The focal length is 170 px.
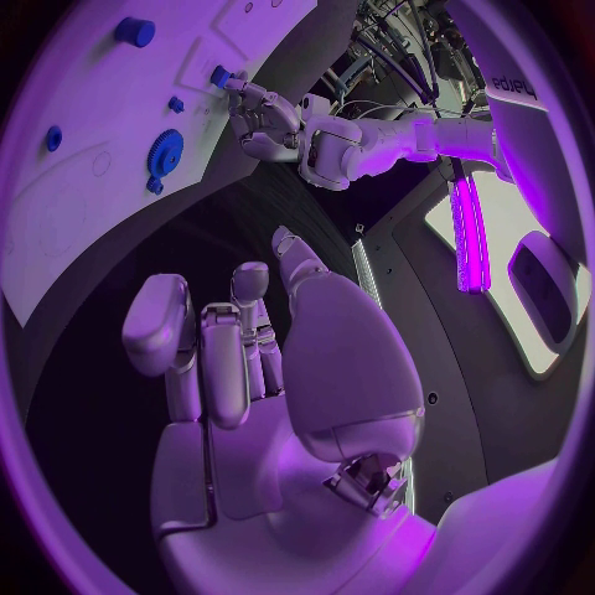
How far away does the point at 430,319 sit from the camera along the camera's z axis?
1.331m

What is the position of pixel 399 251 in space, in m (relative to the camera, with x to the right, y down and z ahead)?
(1.486, -0.516, 2.019)

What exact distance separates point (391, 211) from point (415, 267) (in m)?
1.254

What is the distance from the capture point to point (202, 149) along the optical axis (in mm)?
245

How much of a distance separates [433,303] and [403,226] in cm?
123.0

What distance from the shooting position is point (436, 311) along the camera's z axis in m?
1.295

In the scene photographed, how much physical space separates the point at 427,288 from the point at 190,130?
2.085 m

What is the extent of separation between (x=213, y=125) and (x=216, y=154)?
10.5cm

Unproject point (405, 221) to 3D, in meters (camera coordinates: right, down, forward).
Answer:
(1.742, -0.939, 2.136)

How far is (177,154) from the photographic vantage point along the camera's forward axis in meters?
0.172

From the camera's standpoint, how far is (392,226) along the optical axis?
7.696 feet

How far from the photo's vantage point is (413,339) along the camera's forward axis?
1.410 metres

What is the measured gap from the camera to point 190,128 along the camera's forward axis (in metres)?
0.176

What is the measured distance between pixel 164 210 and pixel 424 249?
7.876 ft

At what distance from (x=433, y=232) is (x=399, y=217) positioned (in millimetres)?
740

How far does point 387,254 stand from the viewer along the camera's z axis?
7.195ft

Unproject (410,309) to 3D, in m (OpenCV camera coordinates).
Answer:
(1.285, 0.104, 1.559)

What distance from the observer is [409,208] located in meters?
2.169
